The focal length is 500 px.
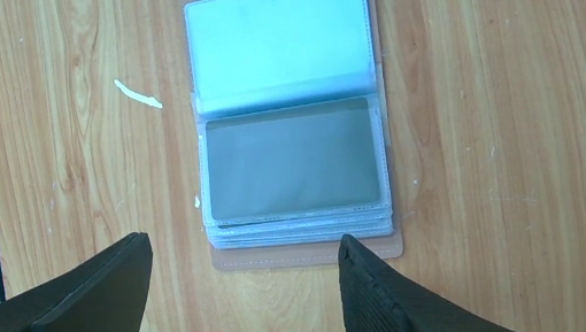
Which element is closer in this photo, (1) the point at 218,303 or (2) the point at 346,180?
(2) the point at 346,180

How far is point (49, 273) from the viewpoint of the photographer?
294 mm

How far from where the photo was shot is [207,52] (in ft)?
0.87

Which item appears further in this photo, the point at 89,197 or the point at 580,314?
the point at 89,197

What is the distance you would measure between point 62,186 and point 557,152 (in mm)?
274

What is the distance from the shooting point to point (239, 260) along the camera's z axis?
0.27m

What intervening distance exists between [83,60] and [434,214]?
219mm

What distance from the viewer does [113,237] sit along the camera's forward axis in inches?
11.31

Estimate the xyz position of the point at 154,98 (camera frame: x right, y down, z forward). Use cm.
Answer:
(-8.0, -3.9, 28.2)

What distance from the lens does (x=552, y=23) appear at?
25.2 centimetres

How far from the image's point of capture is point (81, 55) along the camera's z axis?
0.948 ft

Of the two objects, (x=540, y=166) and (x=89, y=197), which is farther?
(x=89, y=197)

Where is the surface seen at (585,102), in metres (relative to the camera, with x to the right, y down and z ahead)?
(0.142, -0.031, 0.250)

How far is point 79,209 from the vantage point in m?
0.29

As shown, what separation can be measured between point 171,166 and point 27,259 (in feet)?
0.37

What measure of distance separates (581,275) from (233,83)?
200 millimetres

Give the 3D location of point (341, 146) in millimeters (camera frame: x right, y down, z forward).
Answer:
(24, -10, 249)

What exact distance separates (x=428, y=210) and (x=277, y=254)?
83mm

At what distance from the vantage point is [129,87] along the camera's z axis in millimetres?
285

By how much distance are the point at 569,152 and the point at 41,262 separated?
0.989ft

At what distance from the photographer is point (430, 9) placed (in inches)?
10.23
